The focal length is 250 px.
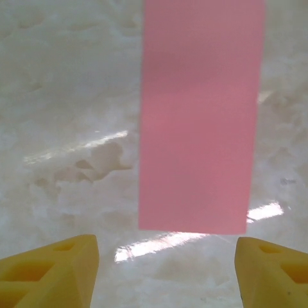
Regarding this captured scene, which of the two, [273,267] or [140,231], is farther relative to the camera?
[140,231]

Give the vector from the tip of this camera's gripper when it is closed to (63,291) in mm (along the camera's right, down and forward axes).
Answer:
(-28, 0, -28)

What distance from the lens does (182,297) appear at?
0.23 m

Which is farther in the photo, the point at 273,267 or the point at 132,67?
the point at 132,67

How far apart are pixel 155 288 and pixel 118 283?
0.111 feet

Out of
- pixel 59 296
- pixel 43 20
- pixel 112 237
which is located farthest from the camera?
pixel 112 237

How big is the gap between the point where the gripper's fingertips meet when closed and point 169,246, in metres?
0.14

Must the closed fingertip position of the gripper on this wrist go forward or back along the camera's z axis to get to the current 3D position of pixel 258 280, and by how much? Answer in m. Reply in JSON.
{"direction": "back", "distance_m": 0.022}

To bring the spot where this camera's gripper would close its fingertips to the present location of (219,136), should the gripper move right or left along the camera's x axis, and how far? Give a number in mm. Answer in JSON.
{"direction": "right", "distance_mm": 50}

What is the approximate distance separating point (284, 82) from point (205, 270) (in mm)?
180

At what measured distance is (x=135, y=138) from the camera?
207mm

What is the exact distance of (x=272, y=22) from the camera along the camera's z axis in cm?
19.8

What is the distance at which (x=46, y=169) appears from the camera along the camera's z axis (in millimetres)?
207

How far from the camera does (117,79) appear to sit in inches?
7.84

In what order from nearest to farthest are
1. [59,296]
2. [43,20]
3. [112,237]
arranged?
1. [59,296]
2. [43,20]
3. [112,237]

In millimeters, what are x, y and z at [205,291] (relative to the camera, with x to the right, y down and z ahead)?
(49, 130, 233)

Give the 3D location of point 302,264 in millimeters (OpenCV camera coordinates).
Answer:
(42, 31, 68)

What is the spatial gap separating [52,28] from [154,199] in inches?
6.09

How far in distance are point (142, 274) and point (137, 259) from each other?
0.01 meters

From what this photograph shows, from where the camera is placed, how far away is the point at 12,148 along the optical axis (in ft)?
0.67

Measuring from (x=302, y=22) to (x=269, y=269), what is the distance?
0.21m

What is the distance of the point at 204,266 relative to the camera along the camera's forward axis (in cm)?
22.9

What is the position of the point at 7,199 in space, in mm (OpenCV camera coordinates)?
(-120, 37, 210)

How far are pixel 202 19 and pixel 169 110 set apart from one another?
75 mm

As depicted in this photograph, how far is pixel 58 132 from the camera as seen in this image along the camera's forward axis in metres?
0.20

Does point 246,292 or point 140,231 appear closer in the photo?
point 246,292

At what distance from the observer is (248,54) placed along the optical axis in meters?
0.20
